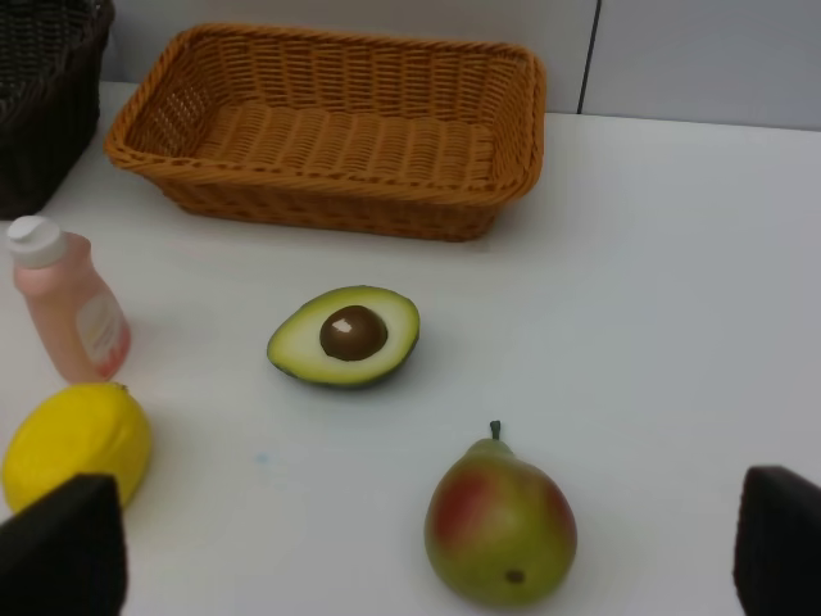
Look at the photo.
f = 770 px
vertical aim offset for the pear at (499, 526), gripper frame:
down 14.7 centimeters
side shift to align with the halved avocado at (344, 336):
left 4.2 centimeters
fingertip advance needed to reach the halved avocado at (344, 336):
31.1 centimeters
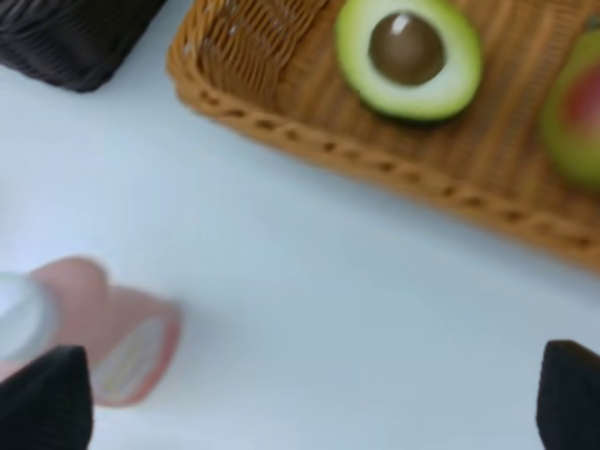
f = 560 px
vertical aim offset for the green-red pear at (574, 112), gripper frame:
up 2.8 centimeters
side shift to align with the green-red pear at (574, 112):
right 11.0 centimeters
fingertip advance needed to reach the green-red pear at (574, 112):
13.8 centimeters
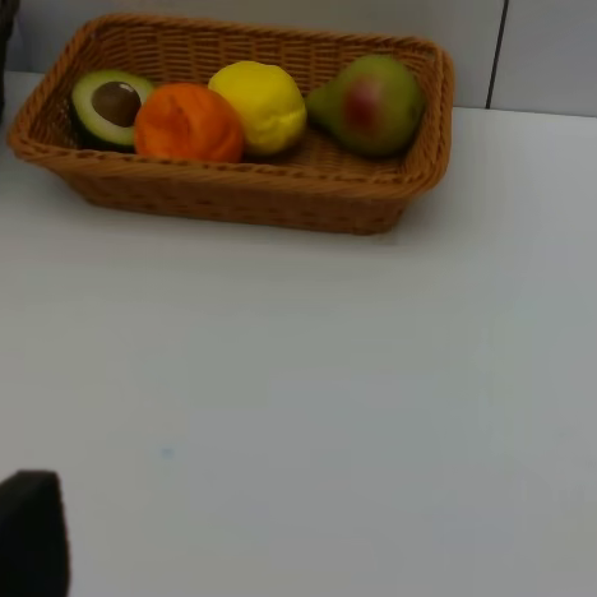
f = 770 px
side shift to align with the light basket at (237, 191):
left 7.4 centimeters
fingertip advance needed to reach the light basket at (237, 191):
38.7 centimeters
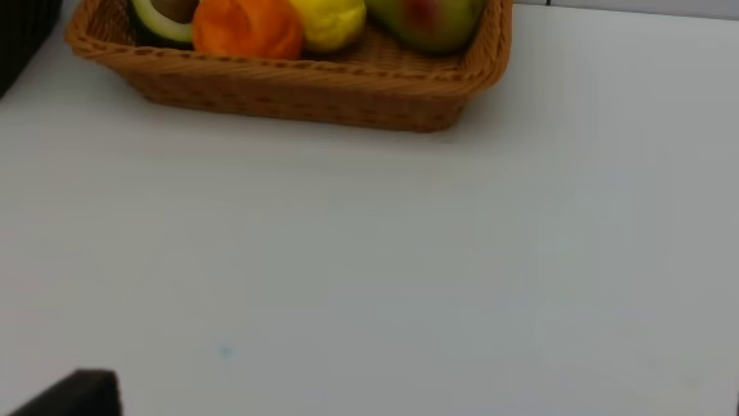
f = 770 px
side shift to align with the light basket at (297, 89):
left 7.4 centimeters
fingertip advance needed to reach the light basket at (297, 89):
38.7 centimeters
